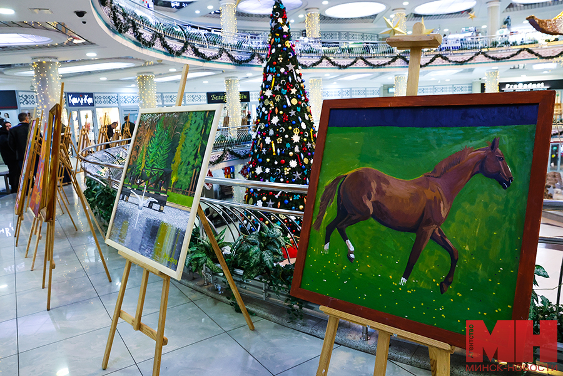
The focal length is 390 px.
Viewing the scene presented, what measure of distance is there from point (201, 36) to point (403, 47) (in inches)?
530

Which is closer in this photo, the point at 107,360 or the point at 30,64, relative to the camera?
the point at 107,360

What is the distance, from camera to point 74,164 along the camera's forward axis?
50.1 feet

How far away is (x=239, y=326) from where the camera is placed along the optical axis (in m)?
2.69

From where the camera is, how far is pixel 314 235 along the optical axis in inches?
65.3

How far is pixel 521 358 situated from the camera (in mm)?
1764

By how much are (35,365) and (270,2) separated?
73.4ft

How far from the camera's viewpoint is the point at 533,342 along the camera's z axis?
1.95 metres

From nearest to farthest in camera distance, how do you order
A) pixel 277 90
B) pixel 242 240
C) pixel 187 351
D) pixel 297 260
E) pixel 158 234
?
pixel 297 260
pixel 158 234
pixel 187 351
pixel 242 240
pixel 277 90

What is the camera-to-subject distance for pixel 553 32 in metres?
3.15

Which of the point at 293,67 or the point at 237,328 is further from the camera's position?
the point at 293,67

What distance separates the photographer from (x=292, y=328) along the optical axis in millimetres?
2623

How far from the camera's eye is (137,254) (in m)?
2.12

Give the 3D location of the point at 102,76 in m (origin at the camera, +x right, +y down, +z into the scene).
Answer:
(-7.02, -4.39, 15.30)

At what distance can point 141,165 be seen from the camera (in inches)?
90.3

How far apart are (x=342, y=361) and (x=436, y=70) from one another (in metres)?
23.0

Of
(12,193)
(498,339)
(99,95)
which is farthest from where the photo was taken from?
(99,95)

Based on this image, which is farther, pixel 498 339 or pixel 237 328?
pixel 237 328

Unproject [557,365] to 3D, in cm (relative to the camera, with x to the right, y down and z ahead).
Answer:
(135, 87, 191)

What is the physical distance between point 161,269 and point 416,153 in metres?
1.32

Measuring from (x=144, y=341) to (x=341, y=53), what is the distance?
57.8 ft

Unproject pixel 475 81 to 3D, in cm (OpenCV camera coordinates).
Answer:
(1443, -790, 2898)

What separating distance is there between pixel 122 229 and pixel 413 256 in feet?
5.48
